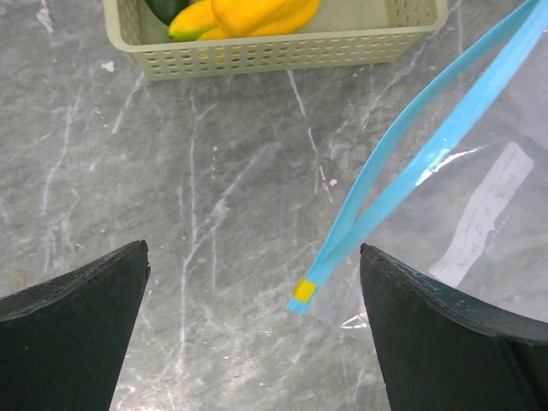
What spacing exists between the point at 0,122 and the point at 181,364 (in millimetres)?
295

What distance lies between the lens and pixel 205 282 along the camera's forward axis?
36.7 cm

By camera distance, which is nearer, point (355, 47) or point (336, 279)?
point (355, 47)

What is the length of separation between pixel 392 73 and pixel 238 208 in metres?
0.229

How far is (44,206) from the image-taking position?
351 mm

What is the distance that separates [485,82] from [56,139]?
0.364 m

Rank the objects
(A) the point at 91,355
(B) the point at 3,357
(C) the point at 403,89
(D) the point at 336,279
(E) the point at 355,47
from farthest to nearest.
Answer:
1. (C) the point at 403,89
2. (D) the point at 336,279
3. (E) the point at 355,47
4. (A) the point at 91,355
5. (B) the point at 3,357

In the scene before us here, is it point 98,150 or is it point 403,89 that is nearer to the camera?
point 98,150

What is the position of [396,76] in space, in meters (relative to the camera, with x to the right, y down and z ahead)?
(0.136, -0.144, 0.414)

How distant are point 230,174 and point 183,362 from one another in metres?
0.192

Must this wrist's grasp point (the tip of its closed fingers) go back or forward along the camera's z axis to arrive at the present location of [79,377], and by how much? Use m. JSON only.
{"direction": "back", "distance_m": 0.053}

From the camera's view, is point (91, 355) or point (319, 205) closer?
point (91, 355)

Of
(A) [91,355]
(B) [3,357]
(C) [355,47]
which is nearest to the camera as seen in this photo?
(B) [3,357]

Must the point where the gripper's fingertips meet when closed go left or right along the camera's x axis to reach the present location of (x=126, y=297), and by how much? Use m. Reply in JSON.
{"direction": "left", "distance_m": 0.043}

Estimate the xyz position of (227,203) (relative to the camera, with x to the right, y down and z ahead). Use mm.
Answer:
(-48, -2, 376)

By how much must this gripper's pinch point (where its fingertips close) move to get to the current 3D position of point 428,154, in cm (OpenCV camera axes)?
(9.3, -4.6, 5.3)

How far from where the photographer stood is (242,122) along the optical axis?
1.264ft

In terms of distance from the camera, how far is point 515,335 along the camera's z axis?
0.062m

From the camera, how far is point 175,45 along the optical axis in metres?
0.301

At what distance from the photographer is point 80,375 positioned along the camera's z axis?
0.096 meters

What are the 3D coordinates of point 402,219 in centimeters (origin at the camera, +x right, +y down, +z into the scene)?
(13.9, 1.5, 40.1)

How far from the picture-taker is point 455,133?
0.656 ft

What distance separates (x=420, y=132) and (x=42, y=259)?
1.349 feet

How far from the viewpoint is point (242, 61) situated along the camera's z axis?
35.4cm

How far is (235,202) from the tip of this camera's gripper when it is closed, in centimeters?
23.2

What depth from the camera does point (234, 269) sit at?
0.372 metres

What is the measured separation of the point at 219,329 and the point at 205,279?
0.051m
